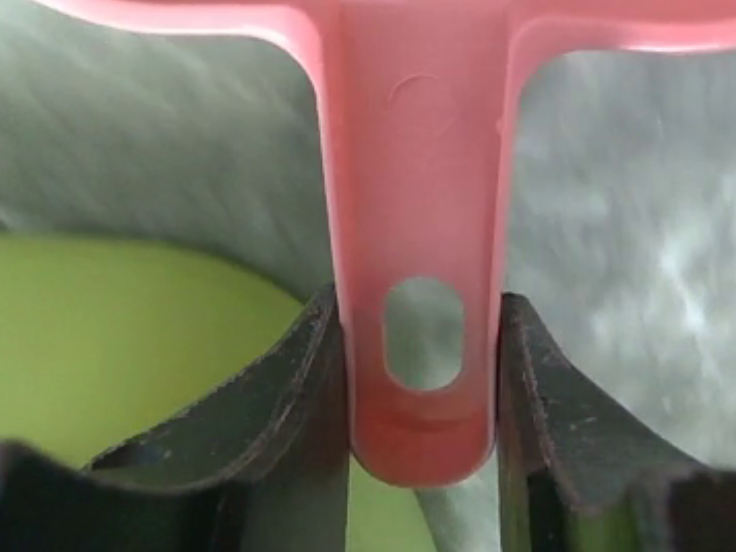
> Between the spot at column 414, row 170 and the spot at column 683, row 116, what's the distance (inches)? Round it.
3 inches
> farther from camera: the spot at column 683, row 116 or the spot at column 553, row 5?
the spot at column 683, row 116
> What depth does the camera see the spot at column 672, row 58 at (inches)? Round it.
6 inches
> the depth at the spot at column 240, row 137 (inches)? Round it.
7 inches
> What distance separates the spot at column 147, row 110 from the camera (inches)? Round it.
7 inches
> Need the closer of the spot at column 414, row 170 and the spot at column 261, row 542 to the camera.
the spot at column 261, row 542
